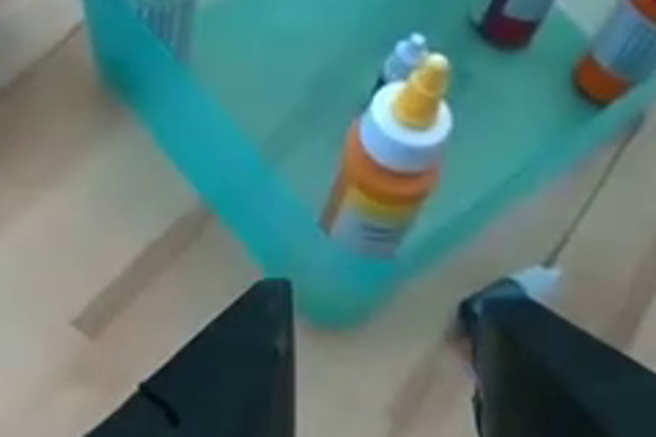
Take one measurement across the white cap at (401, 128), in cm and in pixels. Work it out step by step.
True span ~ 2.6 cm
Endpoints: (368, 113), (442, 148)
Apparent span = sqrt((442 - 368)**2 + (148 - 113)**2) = 82 px
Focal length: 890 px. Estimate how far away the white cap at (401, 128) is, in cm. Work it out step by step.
Distance from the camera = focal length * true span / apparent span = 890 * 2.6 / 82 = 28.2 cm
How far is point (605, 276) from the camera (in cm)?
38.6
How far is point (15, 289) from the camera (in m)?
0.325
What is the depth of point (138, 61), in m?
0.351
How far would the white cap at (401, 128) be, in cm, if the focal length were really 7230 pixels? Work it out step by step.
Distance from the camera = focal length * true span / apparent span = 7230 * 2.6 / 82 = 229.2 cm
